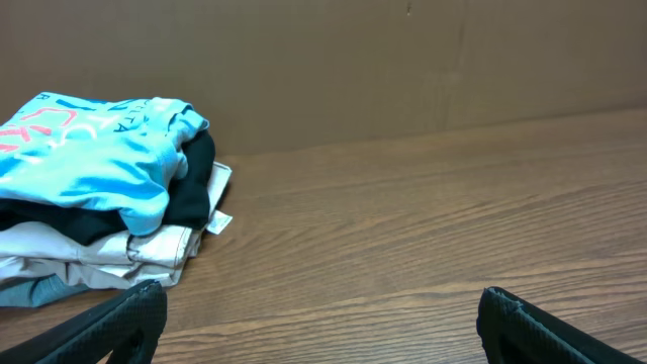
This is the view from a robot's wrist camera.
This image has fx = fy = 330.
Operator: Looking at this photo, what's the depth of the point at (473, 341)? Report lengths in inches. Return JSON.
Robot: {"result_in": 10.5}
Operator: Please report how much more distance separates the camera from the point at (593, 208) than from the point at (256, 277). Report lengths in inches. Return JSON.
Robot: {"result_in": 2.6}
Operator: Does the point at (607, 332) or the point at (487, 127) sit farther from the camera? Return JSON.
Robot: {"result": "point at (487, 127)"}
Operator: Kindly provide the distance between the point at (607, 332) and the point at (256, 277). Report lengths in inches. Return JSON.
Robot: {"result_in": 12.3}
